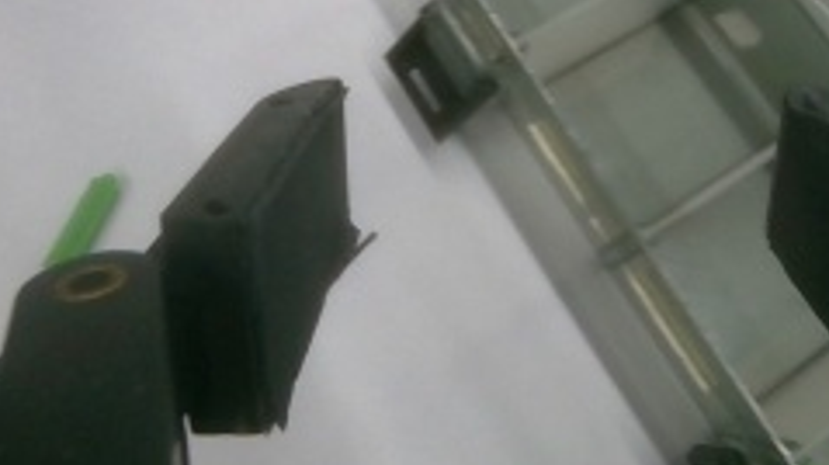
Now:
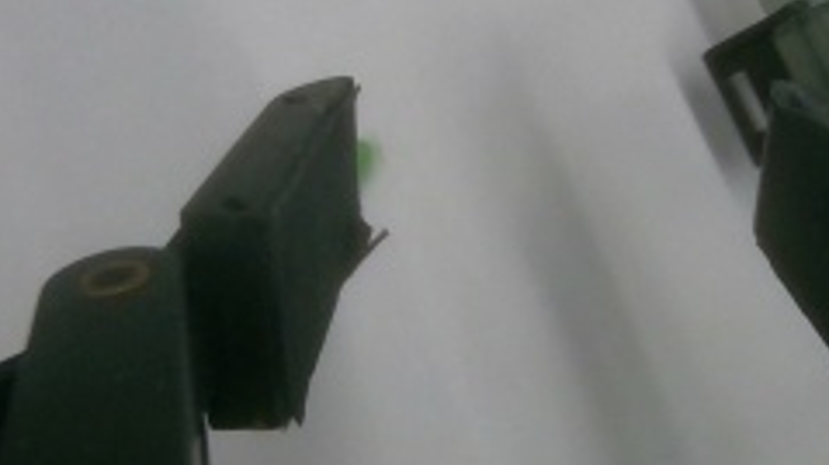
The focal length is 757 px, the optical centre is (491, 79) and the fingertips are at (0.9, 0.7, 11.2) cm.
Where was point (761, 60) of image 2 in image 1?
[424, 57]
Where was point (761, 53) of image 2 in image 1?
[422, 51]
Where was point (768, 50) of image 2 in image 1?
[425, 48]
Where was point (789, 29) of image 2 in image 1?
[433, 30]
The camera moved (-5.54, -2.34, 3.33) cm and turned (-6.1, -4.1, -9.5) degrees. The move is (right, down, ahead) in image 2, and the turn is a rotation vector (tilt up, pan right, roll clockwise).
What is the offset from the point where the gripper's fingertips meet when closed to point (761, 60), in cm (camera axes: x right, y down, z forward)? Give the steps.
Same point in image 1: (424, 57)
Lens distortion: small
With the camera's turn undone = (424, 57) rotated by (6.1, 4.1, 9.5) degrees = (489, -30)
Parallax in x = 489 - 761 = -272 px
Pixels from centre = 489 - 491 = -2 px
Depth = (focal length * move right - pixels from centre * move ahead) / parallax = (757 * (-5.54) - (-2) * 3.33) / (-272) = (-4193.78 - (-6.66)) / (-272) = -4187.12 / (-272) = 15.4 cm
Right of the camera = (x - centre x) * depth / focal length = (761 - 491) * 15.4 / 757 = 5.5 cm
Down from the camera = (y - centre y) * depth / focal length = (60 - 79) * 15.4 / 757 = -0.4 cm
From the fingertips = (right, down, depth) - fingertips = (5.5, -0.4, 15.4) - (0.9, 0.7, 11.2) = (4.6, -1.1, 4.2) cm
Between the fingers? no
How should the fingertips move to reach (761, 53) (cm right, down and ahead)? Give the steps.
Same point in image 1: (422, 51)
Lens distortion: small
With the camera's turn undone = (422, 51) rotated by (6.1, 4.1, 9.5) degrees = (488, -36)
Parallax in x = 488 - 761 = -273 px
Pixels from centre = 488 - 491 = -3 px
Depth = (focal length * move right - pixels from centre * move ahead) / parallax = (757 * (-5.54) - (-3) * 3.33) / (-273) = (-4193.78 - (-9.99)) / (-273) = -4183.79 / (-273) = 15.3 cm
Right of the camera = (x - centre x) * depth / focal length = (761 - 491) * 15.3 / 757 = 5.5 cm
Down from the camera = (y - centre y) * depth / focal length = (53 - 79) * 15.3 / 757 = -0.5 cm
From the fingertips = (right, down, depth) - fingertips = (5.5, -0.5, 15.3) - (0.9, 0.7, 11.2) = (4.6, -1.2, 4.1) cm
Between the fingers? no
